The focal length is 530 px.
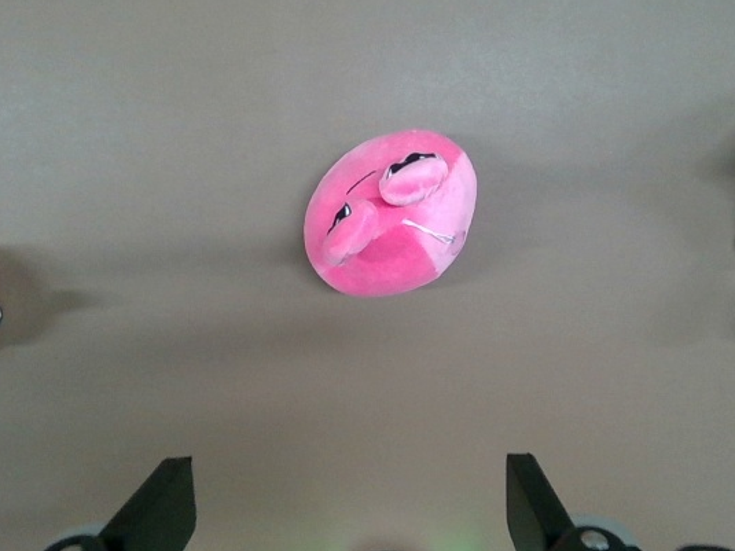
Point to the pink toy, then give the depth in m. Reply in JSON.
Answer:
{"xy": [390, 215], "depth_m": 0.460}

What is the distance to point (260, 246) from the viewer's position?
62.8cm

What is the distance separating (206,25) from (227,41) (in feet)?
0.09

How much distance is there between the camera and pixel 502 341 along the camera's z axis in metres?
0.64

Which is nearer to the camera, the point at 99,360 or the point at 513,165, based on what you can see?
the point at 513,165

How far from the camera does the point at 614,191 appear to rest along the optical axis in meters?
0.59

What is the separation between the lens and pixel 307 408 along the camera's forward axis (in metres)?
0.67

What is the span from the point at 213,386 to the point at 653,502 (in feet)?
1.92

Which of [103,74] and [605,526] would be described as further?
[605,526]

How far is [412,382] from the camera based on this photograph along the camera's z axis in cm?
65.6

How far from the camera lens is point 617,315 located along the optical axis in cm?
62.3

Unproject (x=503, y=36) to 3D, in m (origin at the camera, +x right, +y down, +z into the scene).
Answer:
(0.146, -0.257, 0.562)

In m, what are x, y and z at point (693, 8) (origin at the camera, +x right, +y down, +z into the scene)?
(0.345, -0.283, 0.544)

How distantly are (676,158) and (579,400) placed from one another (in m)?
0.31

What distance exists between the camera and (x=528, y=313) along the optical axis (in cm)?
62.9

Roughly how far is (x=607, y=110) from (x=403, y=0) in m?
0.25

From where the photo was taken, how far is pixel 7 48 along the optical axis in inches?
23.38

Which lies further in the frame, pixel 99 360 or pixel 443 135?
pixel 99 360
